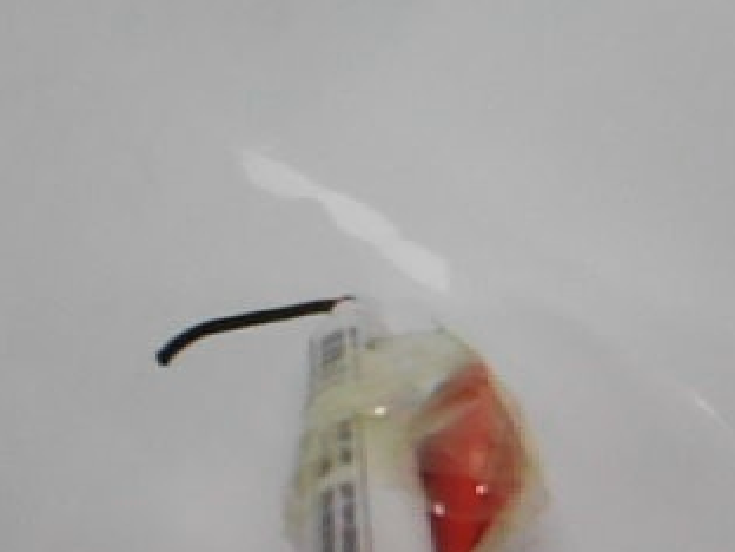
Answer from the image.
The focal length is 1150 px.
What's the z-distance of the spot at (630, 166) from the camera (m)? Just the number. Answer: 0.183
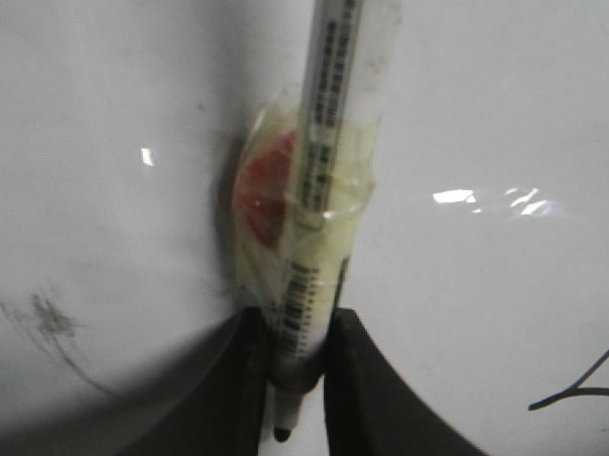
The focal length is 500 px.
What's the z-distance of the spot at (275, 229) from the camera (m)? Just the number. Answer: 0.102
